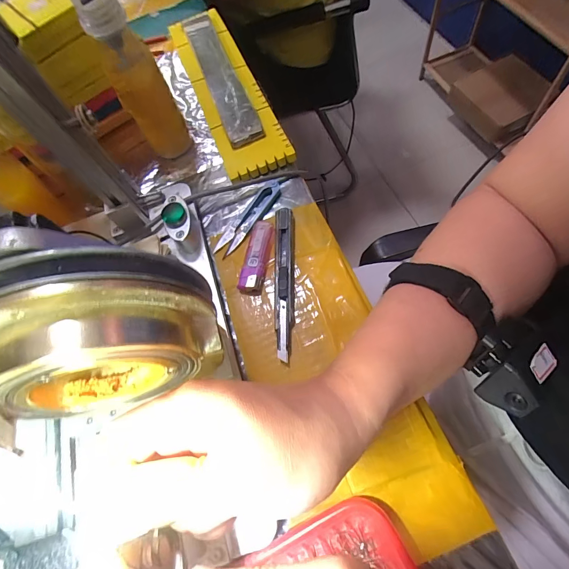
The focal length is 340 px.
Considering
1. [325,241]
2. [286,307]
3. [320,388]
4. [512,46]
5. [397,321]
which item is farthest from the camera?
[512,46]

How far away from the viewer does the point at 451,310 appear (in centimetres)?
22.0

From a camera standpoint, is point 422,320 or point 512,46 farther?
point 512,46

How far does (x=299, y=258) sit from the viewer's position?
1.135ft

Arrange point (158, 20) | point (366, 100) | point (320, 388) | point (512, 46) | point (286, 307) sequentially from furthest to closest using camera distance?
point (366, 100) → point (512, 46) → point (158, 20) → point (286, 307) → point (320, 388)

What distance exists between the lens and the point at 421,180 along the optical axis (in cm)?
135.1

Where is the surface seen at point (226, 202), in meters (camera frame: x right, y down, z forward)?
(-0.067, -0.094, 0.393)

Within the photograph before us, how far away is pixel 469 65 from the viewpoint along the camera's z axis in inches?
59.12

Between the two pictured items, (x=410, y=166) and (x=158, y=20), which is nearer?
(x=158, y=20)

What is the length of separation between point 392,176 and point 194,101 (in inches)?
39.62

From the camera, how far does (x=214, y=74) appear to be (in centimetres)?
47.0

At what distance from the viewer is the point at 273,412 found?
6.17 inches

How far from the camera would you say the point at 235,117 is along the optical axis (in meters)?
0.423

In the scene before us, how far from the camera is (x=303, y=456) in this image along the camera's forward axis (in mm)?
150

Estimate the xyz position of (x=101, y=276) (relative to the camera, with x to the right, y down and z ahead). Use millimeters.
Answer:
(-73, -3, 136)

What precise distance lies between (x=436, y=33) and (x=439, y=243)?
1.532 meters

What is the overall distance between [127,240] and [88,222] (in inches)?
2.69

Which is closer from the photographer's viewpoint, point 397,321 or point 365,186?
point 397,321

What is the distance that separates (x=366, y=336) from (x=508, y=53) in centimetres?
150.1

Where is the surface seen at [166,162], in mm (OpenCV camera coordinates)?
(-156, -160, 451)

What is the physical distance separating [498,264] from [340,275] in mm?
131

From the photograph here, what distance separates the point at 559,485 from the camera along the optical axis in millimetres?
318

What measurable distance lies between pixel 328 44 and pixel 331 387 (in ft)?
2.985
